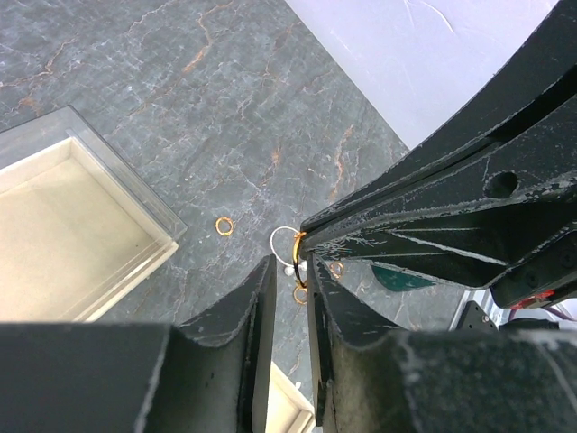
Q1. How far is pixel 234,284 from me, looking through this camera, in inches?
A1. 15.7 inches or so.

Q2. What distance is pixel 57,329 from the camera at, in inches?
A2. 1.4 inches or so.

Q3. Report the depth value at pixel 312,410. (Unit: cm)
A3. It's roughly 36.5 centimeters from the lens.

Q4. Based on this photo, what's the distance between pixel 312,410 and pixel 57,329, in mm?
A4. I'd say 384 millimeters.

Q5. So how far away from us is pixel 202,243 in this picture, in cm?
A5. Close to 39.8 centimeters.

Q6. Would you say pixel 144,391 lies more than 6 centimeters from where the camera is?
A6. No

